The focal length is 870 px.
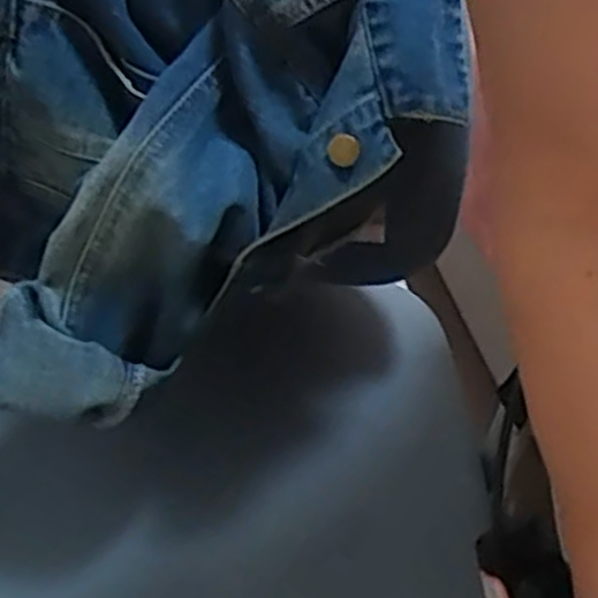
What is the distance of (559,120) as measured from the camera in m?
0.30

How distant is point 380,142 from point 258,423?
27.9 centimetres

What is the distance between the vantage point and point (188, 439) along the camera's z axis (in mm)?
644

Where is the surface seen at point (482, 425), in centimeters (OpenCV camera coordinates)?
(14.3, 9.8, 67.9)

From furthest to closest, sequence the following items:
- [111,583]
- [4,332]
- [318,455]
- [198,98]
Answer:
[318,455] → [111,583] → [4,332] → [198,98]

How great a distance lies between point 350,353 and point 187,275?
0.814 feet

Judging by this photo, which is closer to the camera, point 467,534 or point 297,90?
point 297,90

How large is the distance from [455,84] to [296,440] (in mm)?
303

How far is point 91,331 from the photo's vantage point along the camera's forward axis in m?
0.52

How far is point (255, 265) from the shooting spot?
0.48 metres

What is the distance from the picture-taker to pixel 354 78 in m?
0.45

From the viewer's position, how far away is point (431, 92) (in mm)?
459

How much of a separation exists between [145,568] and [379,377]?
0.725 feet

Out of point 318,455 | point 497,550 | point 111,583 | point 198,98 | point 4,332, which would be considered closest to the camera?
point 497,550

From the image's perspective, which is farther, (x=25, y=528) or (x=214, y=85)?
(x=25, y=528)

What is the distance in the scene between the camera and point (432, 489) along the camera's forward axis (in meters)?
0.65

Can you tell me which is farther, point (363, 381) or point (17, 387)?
point (363, 381)

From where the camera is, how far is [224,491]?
25.06 inches

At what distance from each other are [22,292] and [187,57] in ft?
0.59

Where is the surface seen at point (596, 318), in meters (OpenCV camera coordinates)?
(0.117, 0.008, 0.337)

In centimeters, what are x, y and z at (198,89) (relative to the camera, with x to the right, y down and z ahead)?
(-5.3, -11.1, 45.8)

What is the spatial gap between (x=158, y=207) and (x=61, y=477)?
26.1 cm

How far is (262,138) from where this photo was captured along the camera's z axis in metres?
0.47
